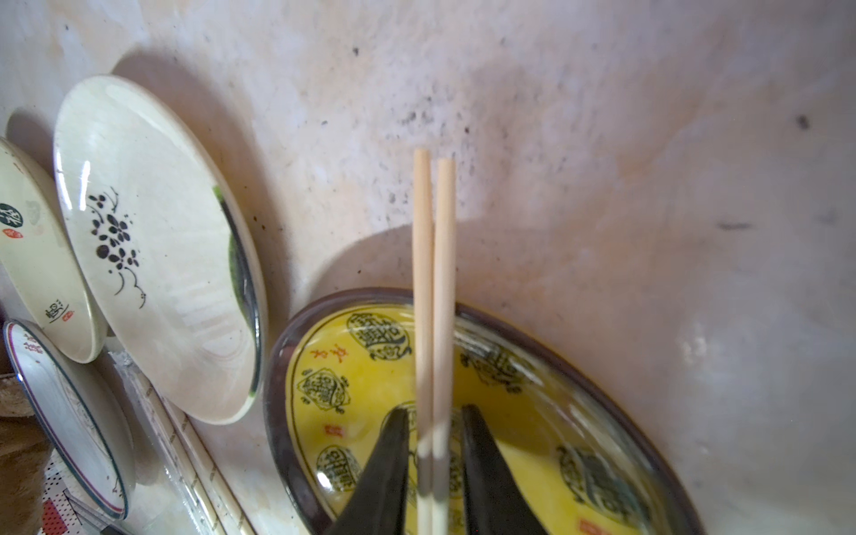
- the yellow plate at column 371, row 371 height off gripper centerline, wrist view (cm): up 0.2
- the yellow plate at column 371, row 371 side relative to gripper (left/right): left
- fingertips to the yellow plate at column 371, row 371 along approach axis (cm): 2.3
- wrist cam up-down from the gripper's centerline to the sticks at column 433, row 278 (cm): up 4.6
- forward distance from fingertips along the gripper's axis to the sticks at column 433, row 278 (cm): 1.3
